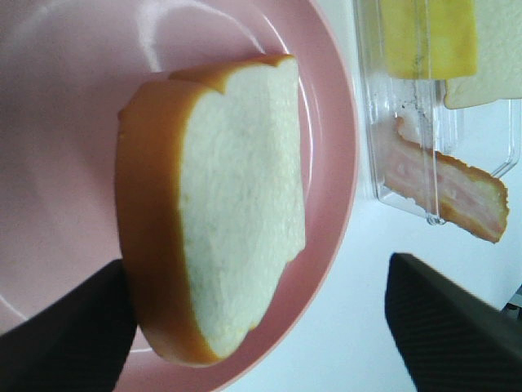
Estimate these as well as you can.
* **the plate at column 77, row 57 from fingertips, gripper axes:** 71 mm left, 60 mm up and 65 mm forward
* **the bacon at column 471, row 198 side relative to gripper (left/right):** Right
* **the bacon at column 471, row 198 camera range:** 241 mm
